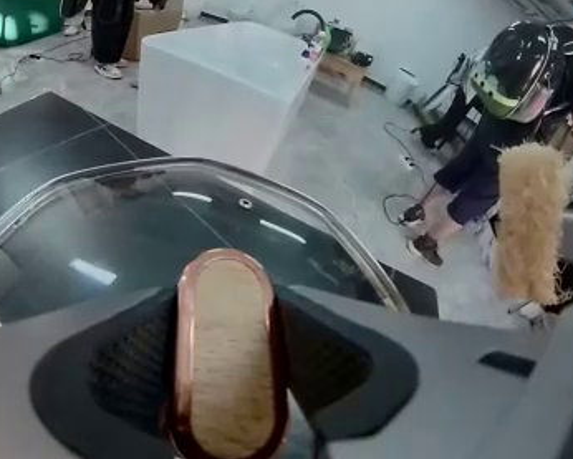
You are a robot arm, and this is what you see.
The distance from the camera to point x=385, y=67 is 3.41 m.
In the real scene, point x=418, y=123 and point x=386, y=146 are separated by 1.46 m, point to point.
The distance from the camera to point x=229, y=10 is 2.91 m.
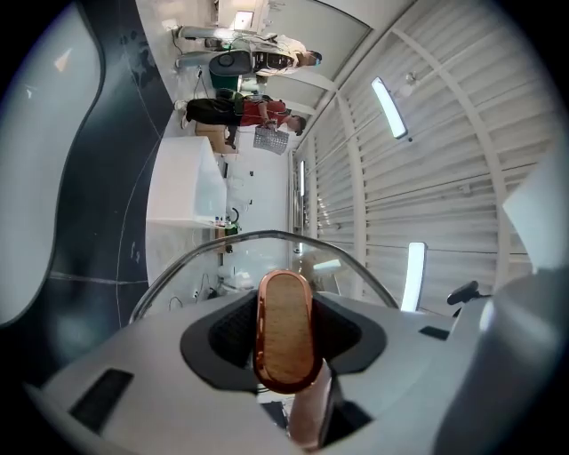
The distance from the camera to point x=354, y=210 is 2.11 m.
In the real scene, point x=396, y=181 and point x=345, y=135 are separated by 1.66 m, point to point.
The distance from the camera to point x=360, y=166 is 2.11 m.
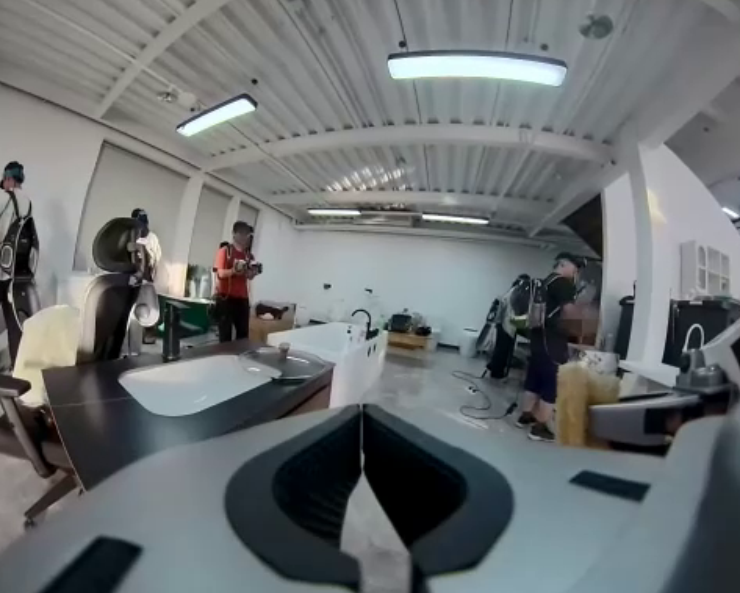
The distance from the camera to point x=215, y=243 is 3.82 m.
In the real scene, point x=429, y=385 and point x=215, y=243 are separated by 4.29 m, point to point.
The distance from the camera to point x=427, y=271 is 4.71 m.
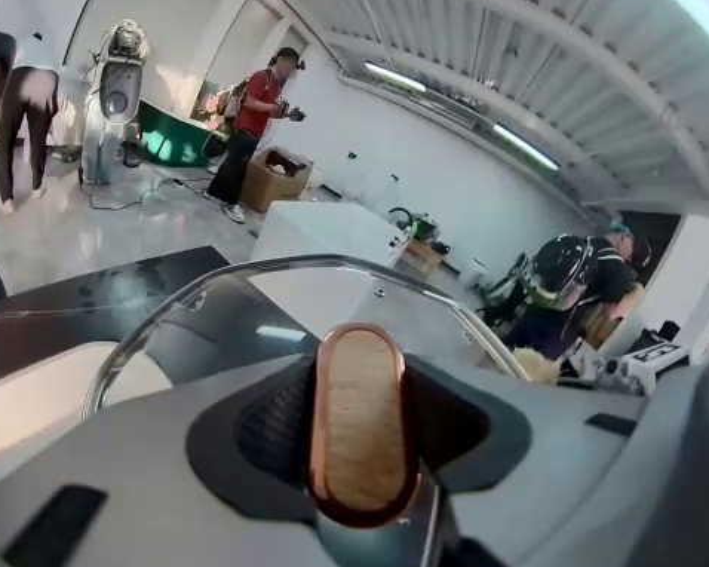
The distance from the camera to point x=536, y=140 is 2.39 m.
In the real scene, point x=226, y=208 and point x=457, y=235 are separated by 3.86 m, point to point.
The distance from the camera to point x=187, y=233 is 1.39 m.
